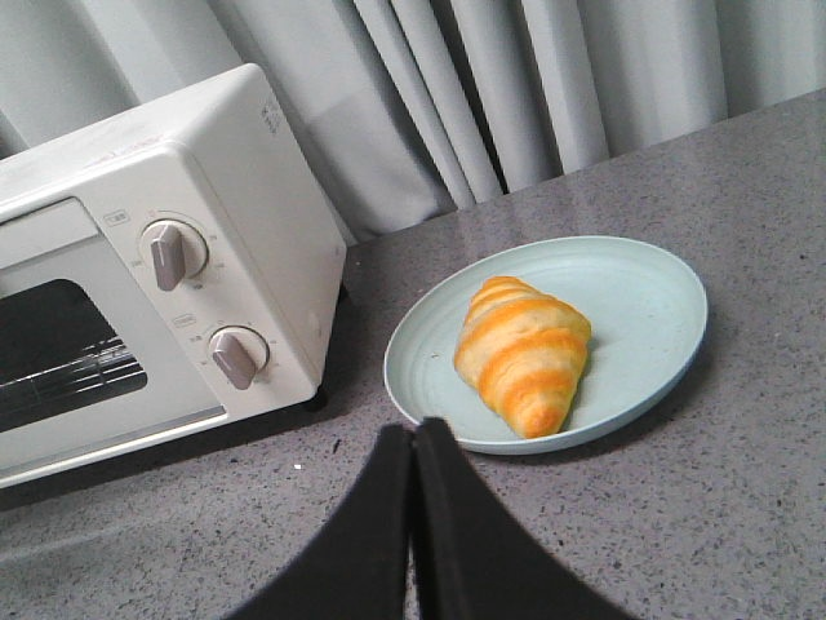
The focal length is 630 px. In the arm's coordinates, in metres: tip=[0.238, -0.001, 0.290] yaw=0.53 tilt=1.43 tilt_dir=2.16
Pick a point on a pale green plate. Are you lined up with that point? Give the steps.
Pale green plate: pixel (645, 311)
Where the gripper would land if lowered vertically: below the picture
Error right in the picture ~ 0.089 m
Error up in the picture ~ 0.257 m
Picture right, in the arm's axes = (cos(yaw), sin(yaw)) = (cos(0.53), sin(0.53)) = (0.863, 0.506)
Picture up, in the arm's axes = (-sin(yaw), cos(yaw)) = (-0.506, 0.863)
Move = error right * picture right + error up * picture up = 0.089 * (0.863, 0.506) + 0.257 * (-0.506, 0.863) = (-0.053, 0.267) m
Target = tip + move = (0.238, -0.001) + (-0.053, 0.267) = (0.185, 0.266) m
Distance to move = sqrt((-0.053)**2 + 0.267**2) = 0.272 m
Lined up (within 0.02 m)? 0.272 >= 0.02, so no
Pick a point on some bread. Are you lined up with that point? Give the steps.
Bread: pixel (523, 353)
Where the gripper would land if lowered vertically: below the picture
Error right in the picture ~ 0.012 m
Error up in the picture ~ 0.208 m
Picture right, in the arm's axes = (cos(yaw), sin(yaw)) = (cos(0.53), sin(0.53)) = (0.863, 0.506)
Picture up, in the arm's axes = (-sin(yaw), cos(yaw)) = (-0.506, 0.863)
Move = error right * picture right + error up * picture up = 0.012 * (0.863, 0.506) + 0.208 * (-0.506, 0.863) = (-0.095, 0.186) m
Target = tip + move = (0.238, -0.001) + (-0.095, 0.186) = (0.143, 0.185) m
Distance to move = sqrt((-0.095)**2 + 0.186**2) = 0.209 m
Lined up (within 0.02 m)? 0.209 >= 0.02, so no
